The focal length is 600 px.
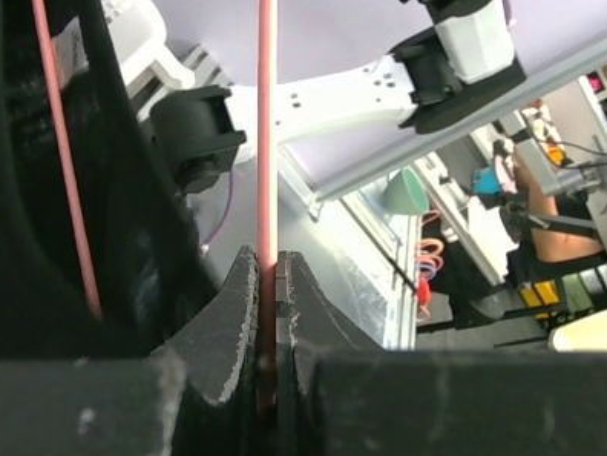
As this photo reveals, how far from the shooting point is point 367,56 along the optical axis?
822 millimetres

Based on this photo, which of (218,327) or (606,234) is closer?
(218,327)

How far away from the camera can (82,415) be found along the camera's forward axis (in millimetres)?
32

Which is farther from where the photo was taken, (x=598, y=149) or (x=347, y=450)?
(x=598, y=149)

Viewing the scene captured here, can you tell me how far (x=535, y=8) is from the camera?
0.73 m

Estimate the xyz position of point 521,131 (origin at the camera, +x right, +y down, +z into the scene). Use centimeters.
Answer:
(33.5, -14.9, 92.4)

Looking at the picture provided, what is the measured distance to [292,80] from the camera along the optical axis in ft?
2.84

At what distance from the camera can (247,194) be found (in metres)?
0.80

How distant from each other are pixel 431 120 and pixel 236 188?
0.28 meters

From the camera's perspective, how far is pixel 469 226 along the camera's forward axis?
1.45 m

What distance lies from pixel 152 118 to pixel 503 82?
34.2cm

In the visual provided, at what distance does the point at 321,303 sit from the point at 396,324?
0.92 metres

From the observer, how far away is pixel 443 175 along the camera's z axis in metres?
1.45

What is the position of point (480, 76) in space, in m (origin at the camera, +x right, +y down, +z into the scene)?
(0.169, -0.145, 0.569)

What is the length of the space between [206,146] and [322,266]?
0.39 meters

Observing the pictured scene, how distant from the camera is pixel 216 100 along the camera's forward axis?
54.4cm

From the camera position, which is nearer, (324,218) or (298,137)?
(298,137)
